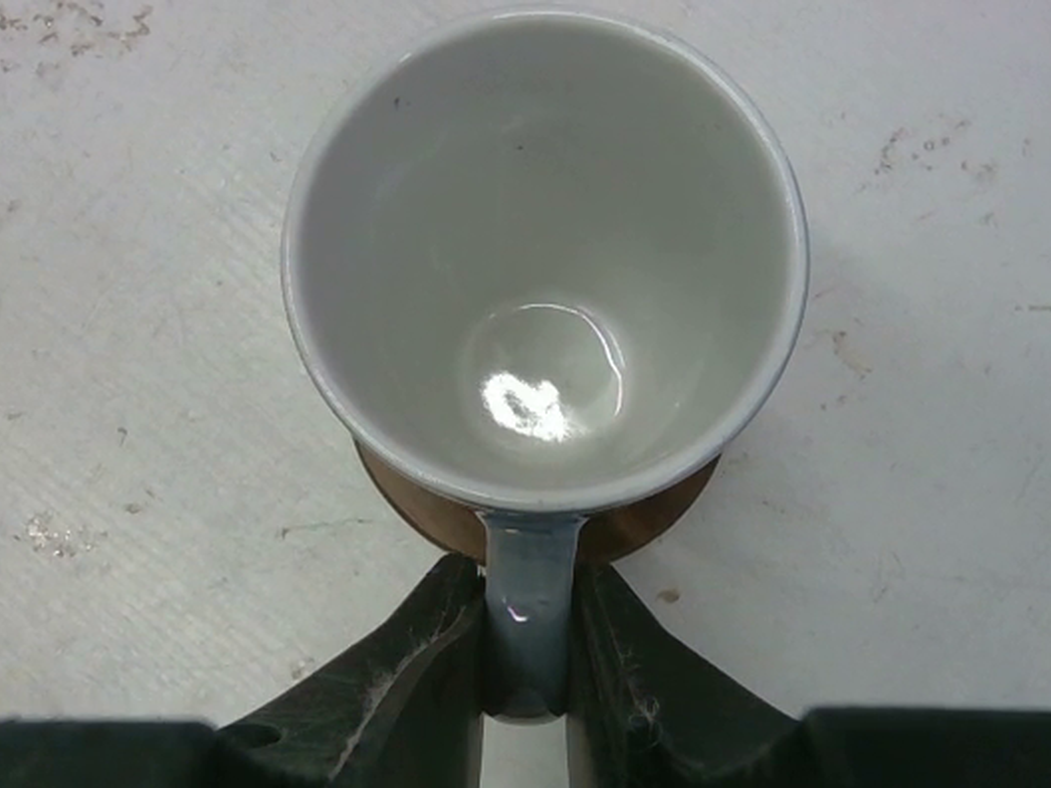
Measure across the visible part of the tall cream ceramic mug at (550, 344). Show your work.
Physical size ~ 6.5 cm
Edge pixels: (363, 443), (801, 212)
Size in the image = sqrt((801 - 363)**2 + (443 - 212)**2) = 495 px
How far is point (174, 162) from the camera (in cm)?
21.0
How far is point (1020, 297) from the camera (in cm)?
21.0
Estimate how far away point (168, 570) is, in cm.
20.2
